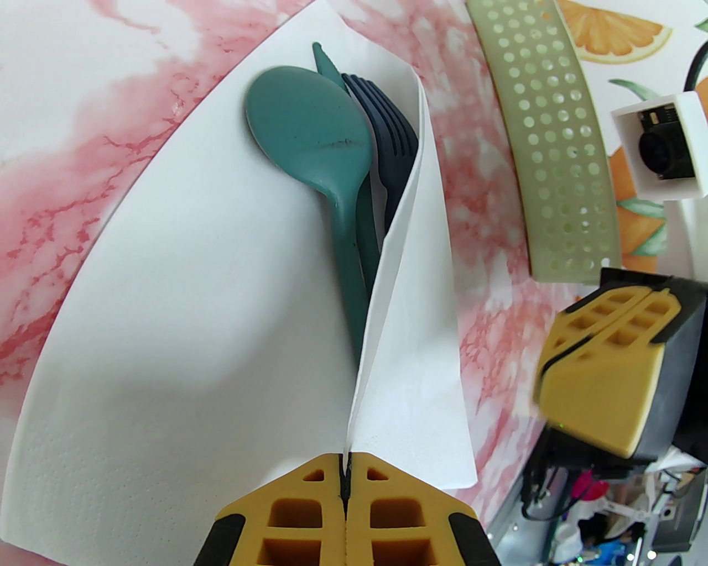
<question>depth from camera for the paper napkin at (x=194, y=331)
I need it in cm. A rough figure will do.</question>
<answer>8</answer>
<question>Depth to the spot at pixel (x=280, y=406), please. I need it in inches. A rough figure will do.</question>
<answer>4</answer>
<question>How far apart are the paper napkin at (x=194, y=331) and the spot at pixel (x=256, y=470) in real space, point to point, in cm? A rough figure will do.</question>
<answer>4</answer>
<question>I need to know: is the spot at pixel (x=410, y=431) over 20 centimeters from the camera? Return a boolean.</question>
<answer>false</answer>
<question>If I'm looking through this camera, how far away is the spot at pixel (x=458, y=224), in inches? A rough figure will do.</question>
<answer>7</answer>
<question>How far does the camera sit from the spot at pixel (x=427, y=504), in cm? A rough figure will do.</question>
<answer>6</answer>
